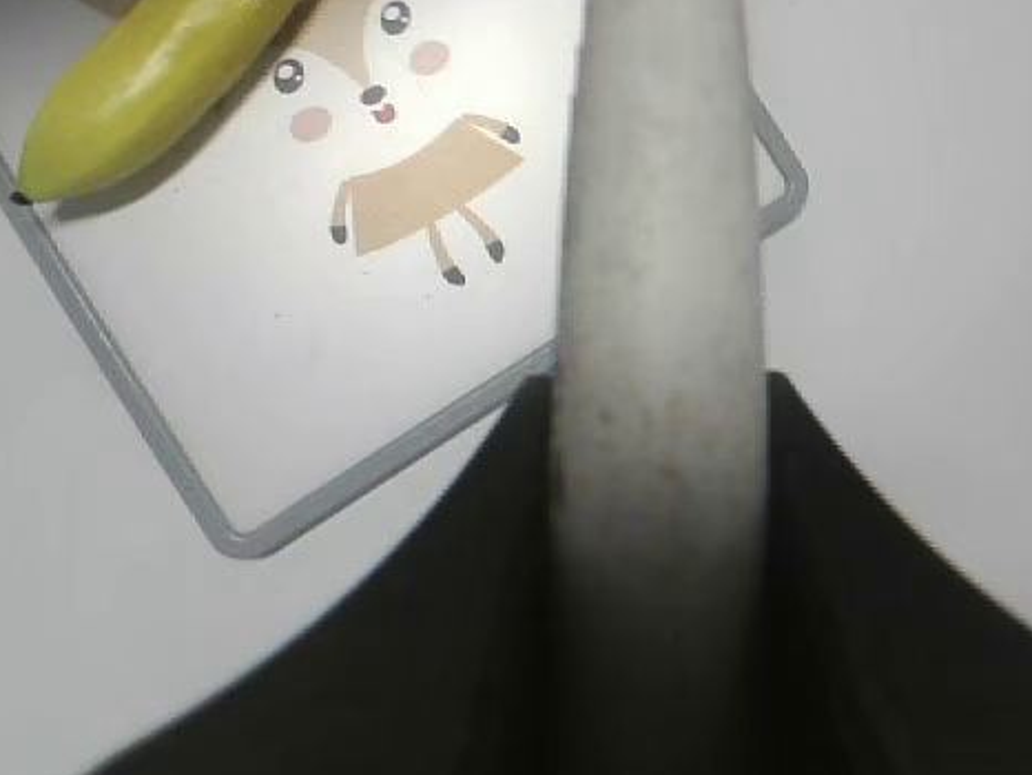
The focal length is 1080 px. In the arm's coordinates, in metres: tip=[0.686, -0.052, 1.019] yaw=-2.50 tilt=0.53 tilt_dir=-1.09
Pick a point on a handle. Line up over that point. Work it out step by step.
Handle: at (654, 187)
Where the gripper would land: (658, 461)
Gap right in the image ≈ -0.004 m
Gap up in the image ≈ 0.027 m
Image right, in the arm's axes = (cos(yaw), sin(yaw)) = (cos(-2.50), sin(-2.50)) = (-0.801, -0.598)
Image up, in the arm's axes = (-sin(yaw), cos(yaw)) = (0.598, -0.801)
Move = gap right × image right + gap up × image up = -0.004 × (-0.801, -0.598) + 0.027 × (0.598, -0.801) = (0.019, -0.019) m
Goal = tip + move = (0.686, -0.052) + (0.019, -0.019) = (0.705, -0.071) m
Distance to move = √(0.019² + (-0.019)²) = 0.027 m
Lined up already (within 0.02 m)? 0.027 ≥ 0.02, so no
